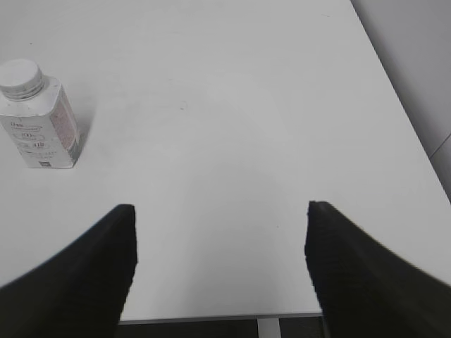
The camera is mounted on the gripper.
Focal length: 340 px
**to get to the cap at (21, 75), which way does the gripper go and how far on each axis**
Left 18.2 cm / up 0.8 cm / forward 22.9 cm.

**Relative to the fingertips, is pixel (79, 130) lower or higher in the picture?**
Higher.

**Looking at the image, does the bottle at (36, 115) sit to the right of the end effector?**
No.

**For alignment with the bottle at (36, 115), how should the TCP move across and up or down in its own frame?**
Left 17.4 cm / down 2.9 cm.

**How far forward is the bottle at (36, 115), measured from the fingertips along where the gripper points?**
~22.4 cm.

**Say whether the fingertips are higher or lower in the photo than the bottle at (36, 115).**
Lower.

